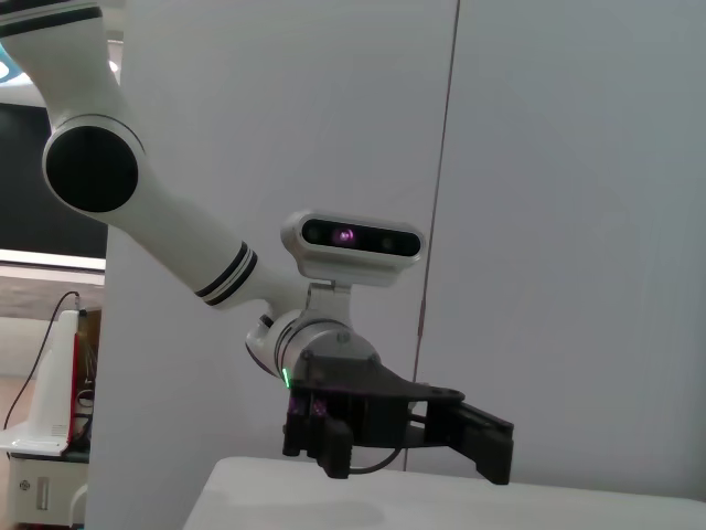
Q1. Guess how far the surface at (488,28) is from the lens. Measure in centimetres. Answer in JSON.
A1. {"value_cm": 73.0}

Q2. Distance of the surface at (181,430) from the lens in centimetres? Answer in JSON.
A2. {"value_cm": 77.9}

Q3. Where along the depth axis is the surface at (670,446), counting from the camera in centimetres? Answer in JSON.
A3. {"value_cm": 79.7}

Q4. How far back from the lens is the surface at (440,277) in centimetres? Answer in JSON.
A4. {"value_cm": 76.4}

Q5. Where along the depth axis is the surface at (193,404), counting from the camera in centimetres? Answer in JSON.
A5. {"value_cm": 77.5}

